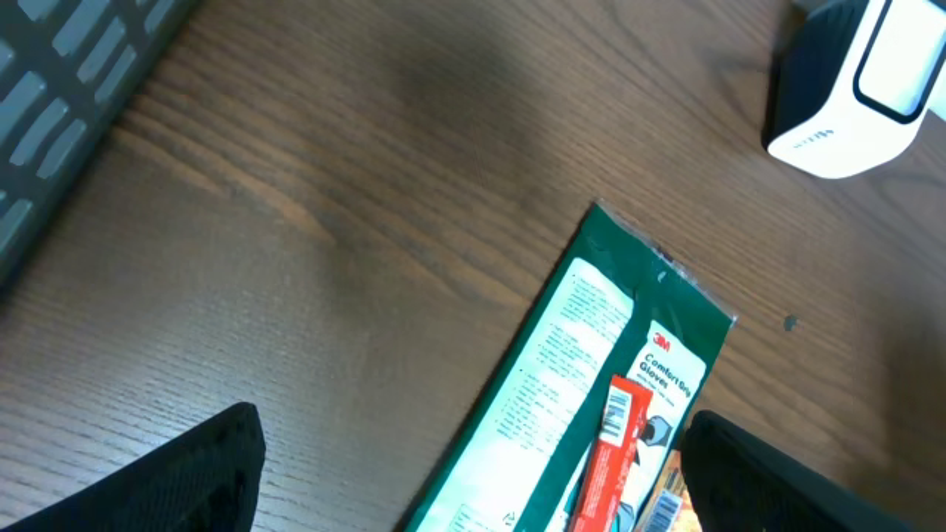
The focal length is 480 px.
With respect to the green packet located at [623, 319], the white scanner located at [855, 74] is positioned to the right in the frame.
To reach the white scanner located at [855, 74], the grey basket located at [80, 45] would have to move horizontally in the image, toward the right.
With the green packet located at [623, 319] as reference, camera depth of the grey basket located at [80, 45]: closer.
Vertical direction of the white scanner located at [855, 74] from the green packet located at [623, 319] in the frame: up
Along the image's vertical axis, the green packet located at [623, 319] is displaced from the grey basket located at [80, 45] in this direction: down.
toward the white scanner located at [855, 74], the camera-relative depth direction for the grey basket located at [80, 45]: farther
